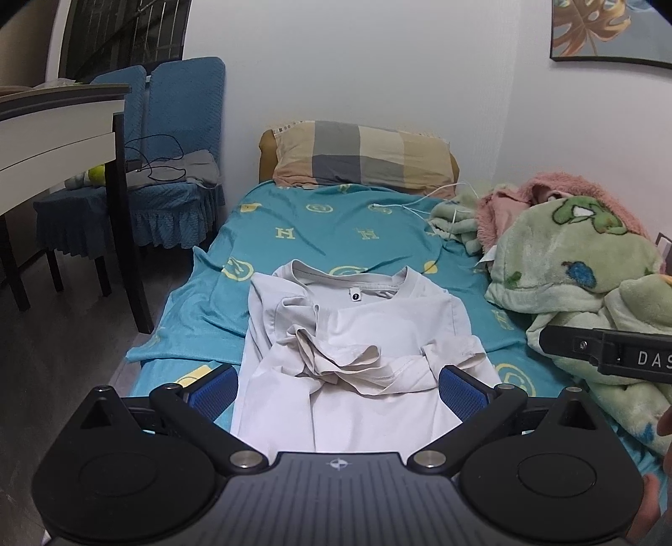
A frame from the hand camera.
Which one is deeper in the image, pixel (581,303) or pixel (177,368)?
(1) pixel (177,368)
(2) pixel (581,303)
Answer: (2) pixel (581,303)
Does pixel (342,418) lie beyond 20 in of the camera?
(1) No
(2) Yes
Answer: (1) No
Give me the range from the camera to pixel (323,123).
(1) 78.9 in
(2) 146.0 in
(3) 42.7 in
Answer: (3) 42.7 in
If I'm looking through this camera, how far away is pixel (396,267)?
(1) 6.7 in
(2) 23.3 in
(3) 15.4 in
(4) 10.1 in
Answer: (2) 23.3 in
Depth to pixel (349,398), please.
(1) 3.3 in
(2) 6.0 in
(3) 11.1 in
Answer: (3) 11.1 in
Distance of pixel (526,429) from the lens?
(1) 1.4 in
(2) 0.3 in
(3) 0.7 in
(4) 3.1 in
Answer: (4) 3.1 in
